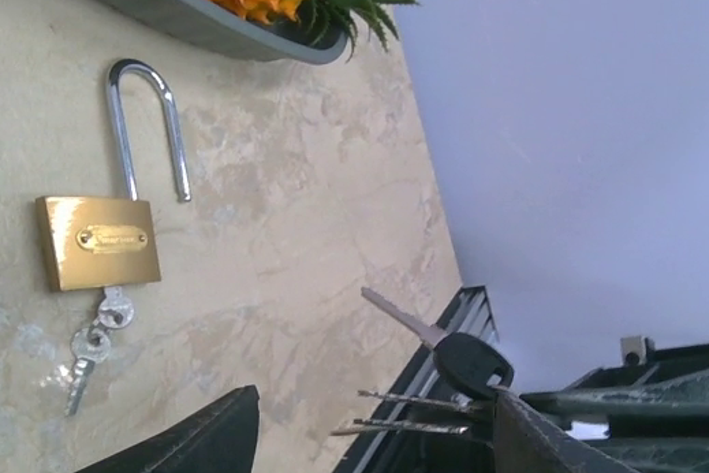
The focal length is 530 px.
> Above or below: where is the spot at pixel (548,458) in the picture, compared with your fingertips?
below
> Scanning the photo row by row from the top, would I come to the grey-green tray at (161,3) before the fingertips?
yes
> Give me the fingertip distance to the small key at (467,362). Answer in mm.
49
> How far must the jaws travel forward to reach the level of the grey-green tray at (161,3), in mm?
216
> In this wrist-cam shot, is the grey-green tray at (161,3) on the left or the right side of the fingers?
left
